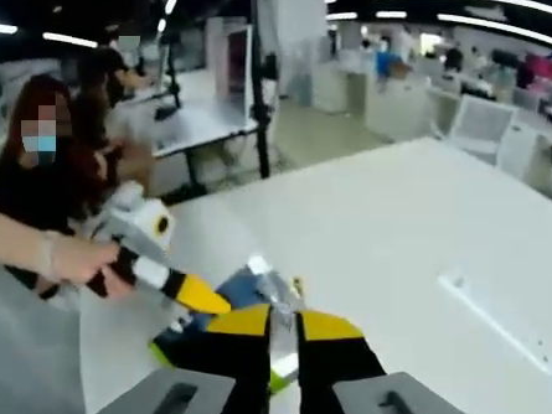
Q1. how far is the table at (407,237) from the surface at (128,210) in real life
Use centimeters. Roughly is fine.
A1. 47cm.

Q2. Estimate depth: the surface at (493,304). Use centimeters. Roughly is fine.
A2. 30cm.

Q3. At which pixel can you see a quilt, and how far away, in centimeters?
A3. No quilt visible.

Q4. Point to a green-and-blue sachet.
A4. (246,293)

